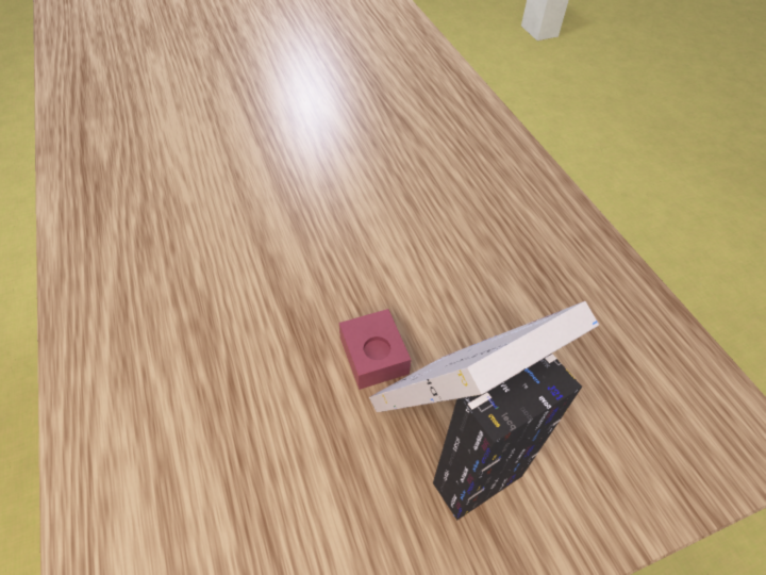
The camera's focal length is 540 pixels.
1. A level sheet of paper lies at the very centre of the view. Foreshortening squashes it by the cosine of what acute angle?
38°
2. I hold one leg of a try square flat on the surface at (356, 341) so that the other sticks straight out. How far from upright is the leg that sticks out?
0°
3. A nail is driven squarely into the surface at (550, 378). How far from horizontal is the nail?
90°
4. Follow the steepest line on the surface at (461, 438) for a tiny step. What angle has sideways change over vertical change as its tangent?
0°
